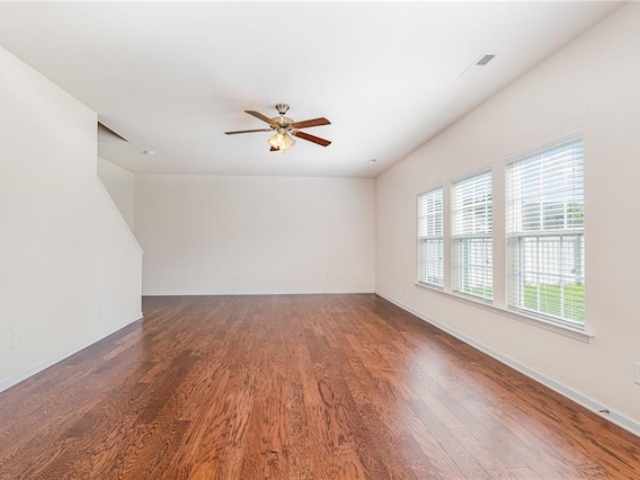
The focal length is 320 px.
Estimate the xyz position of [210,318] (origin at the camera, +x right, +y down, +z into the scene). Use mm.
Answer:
(-1659, 1177, 4703)

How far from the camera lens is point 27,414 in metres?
1.99

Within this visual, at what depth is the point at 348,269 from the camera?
283 inches

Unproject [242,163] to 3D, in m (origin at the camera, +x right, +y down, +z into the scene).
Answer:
(-1.43, -1.41, 5.80)

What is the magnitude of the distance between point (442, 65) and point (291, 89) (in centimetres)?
132

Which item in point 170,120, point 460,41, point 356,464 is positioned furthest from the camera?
point 170,120

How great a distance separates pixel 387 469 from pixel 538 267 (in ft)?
6.85

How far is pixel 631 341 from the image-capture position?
1.94 m

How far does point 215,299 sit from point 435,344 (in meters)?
4.36

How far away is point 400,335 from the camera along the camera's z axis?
3.89 meters

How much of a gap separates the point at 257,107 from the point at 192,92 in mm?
657

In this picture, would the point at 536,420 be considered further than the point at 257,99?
No

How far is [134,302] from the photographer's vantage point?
4481 millimetres

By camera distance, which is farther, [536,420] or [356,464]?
[536,420]

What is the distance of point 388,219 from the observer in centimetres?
643

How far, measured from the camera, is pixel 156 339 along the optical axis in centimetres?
361

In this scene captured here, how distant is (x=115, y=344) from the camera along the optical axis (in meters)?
3.41

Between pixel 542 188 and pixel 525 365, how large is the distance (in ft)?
4.84

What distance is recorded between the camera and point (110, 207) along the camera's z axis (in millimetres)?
3664

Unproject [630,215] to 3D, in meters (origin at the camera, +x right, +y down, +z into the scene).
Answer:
(1.83, -0.14, 1.94)

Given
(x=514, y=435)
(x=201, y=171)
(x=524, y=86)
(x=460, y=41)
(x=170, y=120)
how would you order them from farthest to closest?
(x=201, y=171) → (x=170, y=120) → (x=524, y=86) → (x=460, y=41) → (x=514, y=435)

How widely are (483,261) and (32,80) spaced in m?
4.57
